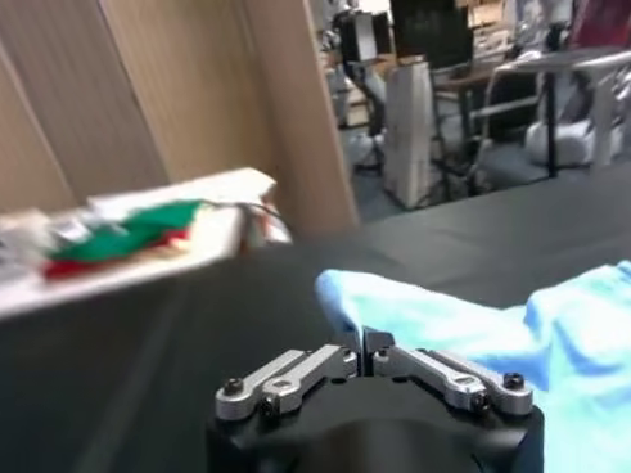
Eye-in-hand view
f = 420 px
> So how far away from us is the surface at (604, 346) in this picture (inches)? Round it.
10 inches
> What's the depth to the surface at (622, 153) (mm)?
2718 millimeters
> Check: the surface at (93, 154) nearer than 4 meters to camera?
yes
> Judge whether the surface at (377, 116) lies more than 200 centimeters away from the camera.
yes
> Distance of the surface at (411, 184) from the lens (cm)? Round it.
261 centimeters
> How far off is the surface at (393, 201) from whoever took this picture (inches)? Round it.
117 inches
